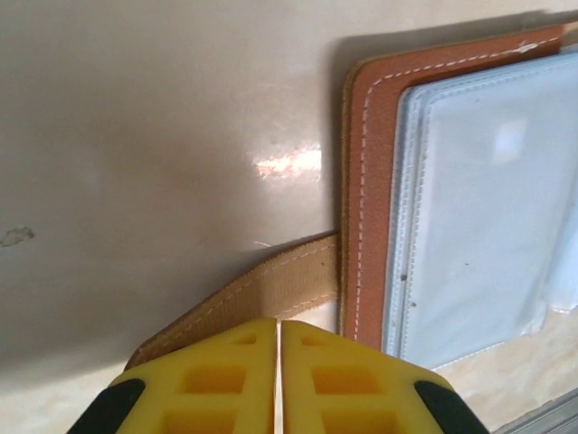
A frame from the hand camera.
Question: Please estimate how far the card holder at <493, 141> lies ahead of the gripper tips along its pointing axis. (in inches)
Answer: Approximately 0.8 inches.

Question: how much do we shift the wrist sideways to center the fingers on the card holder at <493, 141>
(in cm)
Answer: From here, 5.0 centimeters right.

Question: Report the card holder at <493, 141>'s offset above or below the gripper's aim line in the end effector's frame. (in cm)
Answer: Move the gripper 4.2 centimeters up.

